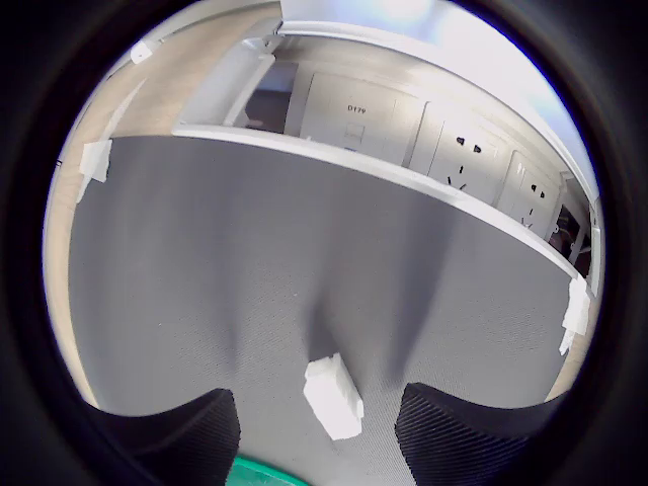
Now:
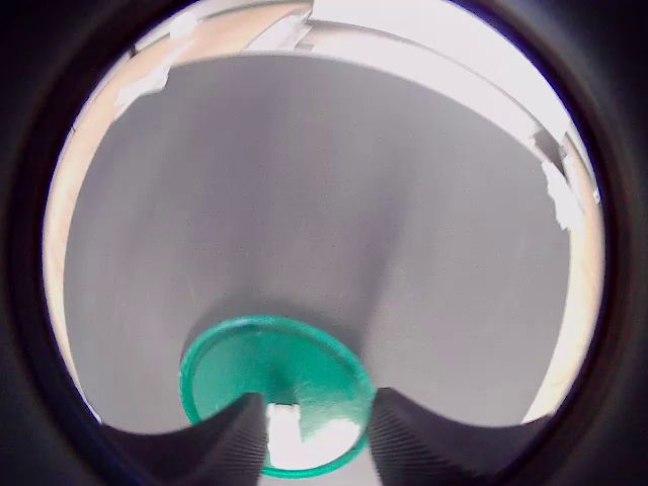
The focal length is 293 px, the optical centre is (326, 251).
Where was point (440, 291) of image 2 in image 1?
[383, 459]
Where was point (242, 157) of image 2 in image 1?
[181, 338]
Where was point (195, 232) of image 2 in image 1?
[167, 393]
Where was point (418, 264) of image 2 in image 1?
[364, 449]
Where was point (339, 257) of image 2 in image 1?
[288, 442]
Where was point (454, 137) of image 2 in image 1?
[464, 304]
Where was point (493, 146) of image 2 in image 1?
[521, 293]
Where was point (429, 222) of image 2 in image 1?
[386, 422]
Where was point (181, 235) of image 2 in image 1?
[157, 390]
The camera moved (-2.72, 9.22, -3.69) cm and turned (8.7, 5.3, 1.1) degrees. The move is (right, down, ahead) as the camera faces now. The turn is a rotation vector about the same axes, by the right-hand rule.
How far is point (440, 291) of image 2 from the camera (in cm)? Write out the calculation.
Match in image 1: (383, 459)
Lens distortion: too large to triangulate
Estimated depth ≈ 11.2 cm
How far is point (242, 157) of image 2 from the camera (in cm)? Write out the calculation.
Match in image 1: (181, 338)
Lens distortion: too large to triangulate
Estimated depth ≈ 11.9 cm
